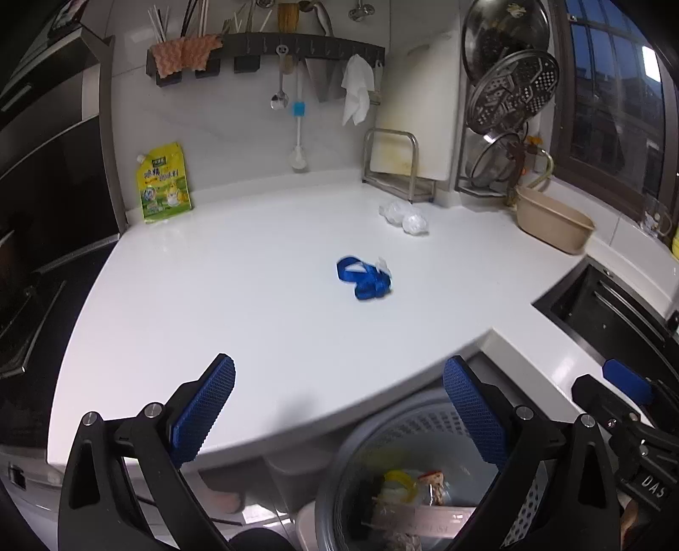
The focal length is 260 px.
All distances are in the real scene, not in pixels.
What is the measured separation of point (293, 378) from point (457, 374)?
0.14 m

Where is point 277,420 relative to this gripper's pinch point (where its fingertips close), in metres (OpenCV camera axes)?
(-0.045, 0.064, 0.036)

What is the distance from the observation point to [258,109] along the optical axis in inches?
19.99

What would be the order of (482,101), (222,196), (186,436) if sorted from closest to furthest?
(186,436) → (482,101) → (222,196)

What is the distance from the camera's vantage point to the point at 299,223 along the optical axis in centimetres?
46.3

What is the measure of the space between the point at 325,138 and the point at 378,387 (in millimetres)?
647

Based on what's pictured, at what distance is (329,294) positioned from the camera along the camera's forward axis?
0.29 metres

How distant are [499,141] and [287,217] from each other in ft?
1.63

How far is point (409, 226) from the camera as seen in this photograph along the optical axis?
42.0cm

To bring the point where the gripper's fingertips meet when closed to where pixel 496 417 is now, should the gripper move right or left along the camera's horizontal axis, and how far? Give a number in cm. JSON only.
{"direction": "right", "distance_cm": 5.0}

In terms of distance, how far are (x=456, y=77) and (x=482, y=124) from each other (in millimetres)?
143

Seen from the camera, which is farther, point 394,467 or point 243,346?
point 394,467

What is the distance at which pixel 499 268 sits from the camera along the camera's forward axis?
1.167 feet

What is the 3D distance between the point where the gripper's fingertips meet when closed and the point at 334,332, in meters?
0.11

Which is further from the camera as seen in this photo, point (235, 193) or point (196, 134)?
point (235, 193)

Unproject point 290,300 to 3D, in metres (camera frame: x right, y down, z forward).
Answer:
(-0.054, 0.018, 0.281)

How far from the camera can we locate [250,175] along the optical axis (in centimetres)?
59.6

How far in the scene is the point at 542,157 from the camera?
529 millimetres

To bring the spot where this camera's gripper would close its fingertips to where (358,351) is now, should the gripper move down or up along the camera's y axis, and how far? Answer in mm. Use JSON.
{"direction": "down", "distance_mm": 25}

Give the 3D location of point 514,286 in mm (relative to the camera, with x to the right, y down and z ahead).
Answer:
(252, 3, 316)

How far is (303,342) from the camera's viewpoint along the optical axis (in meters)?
0.23

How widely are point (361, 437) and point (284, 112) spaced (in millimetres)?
678

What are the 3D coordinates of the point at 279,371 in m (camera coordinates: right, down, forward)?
(-0.050, 0.073, 0.203)

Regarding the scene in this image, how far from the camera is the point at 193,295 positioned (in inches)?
11.03

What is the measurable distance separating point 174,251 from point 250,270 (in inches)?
6.77

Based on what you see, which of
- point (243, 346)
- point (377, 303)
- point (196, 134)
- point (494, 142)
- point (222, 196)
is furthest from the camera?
point (222, 196)

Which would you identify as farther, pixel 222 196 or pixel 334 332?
pixel 222 196
